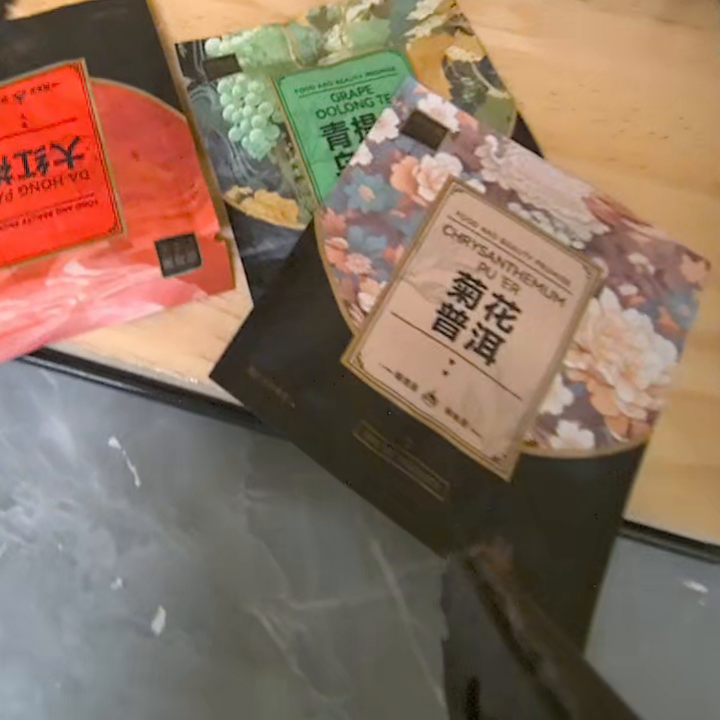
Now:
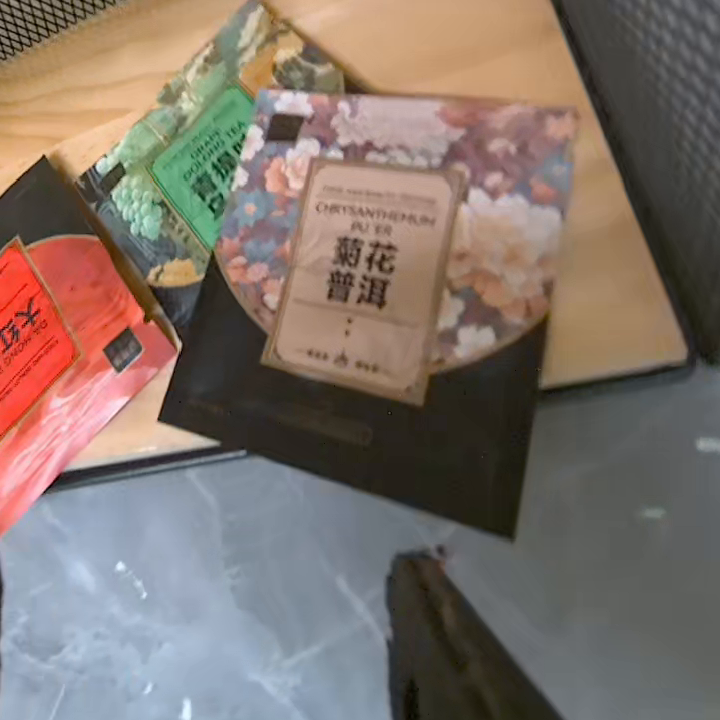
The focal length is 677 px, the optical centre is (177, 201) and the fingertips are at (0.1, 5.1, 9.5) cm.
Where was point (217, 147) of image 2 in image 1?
[364, 104]
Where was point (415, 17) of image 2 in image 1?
[597, 98]
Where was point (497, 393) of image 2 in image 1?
[585, 505]
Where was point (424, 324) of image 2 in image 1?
[527, 399]
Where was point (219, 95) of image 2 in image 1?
[376, 52]
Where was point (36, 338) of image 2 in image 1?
[70, 185]
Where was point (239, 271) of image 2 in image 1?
[338, 253]
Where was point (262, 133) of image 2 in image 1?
[398, 122]
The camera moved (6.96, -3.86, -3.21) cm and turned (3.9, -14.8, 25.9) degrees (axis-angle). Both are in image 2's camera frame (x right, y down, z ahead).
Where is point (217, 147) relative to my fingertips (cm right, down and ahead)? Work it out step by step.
In image 1: (364, 104)
Lens distortion: small
With the camera's turn undone = (364, 104) rotated by (-3.9, 14.8, -25.9) degrees = (502, 22)
Parallax in x = 502 - 217 = 285 px
Pixels from centre = 502 - 177 = 325 px
Depth = (focal length · move right - pixels from centre · move ahead) / parallax = (677 · 6.96 - 325 · (-3.21)) / 285 = (4711.92 - (-1043.25)) / 285 = 5755.17 / 285 = 20.2 cm
Right of the camera = (x - centre x) · depth / focal length = (217 - 177) · 20.2 / 677 = 1.2 cm
Down from the camera = (y - centre y) · depth / focal length = (147 - 201) · 20.2 / 677 = -1.6 cm
From the fingertips = (right, down, depth) - fingertips = (1.2, -1.6, 20.2) - (0.1, 5.1, 9.5) = (1.1, -6.7, 10.7) cm
Between the fingers? no
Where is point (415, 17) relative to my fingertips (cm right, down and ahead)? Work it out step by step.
In image 1: (597, 98)
Lens distortion: small
With the camera's turn undone = (597, 98) rotated by (-3.9, 14.8, -25.9) degrees = (770, -123)
Parallax in x = 770 - 415 = 355 px
Pixels from centre = 770 - 177 = 593 px
Depth = (focal length · move right - pixels from centre · move ahead) / parallax = (677 · 6.96 - 593 · (-3.21)) / 355 = (4711.92 - (-1903.53)) / 355 = 6615.45 / 355 = 18.6 cm
Right of the camera ≈ 6.5 cm
Down from the camera ≈ -4.7 cm
From the fingertips = (right, down, depth) - fingertips = (6.5, -4.7, 18.6) - (0.1, 5.1, 9.5) = (6.4, -9.8, 9.1) cm
Between the fingers? no
